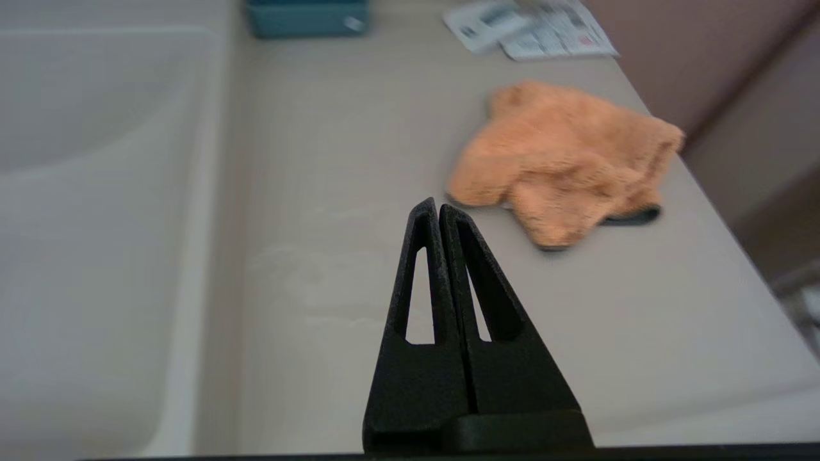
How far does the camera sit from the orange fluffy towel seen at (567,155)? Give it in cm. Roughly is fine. 30
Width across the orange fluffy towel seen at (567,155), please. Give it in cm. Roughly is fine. 15
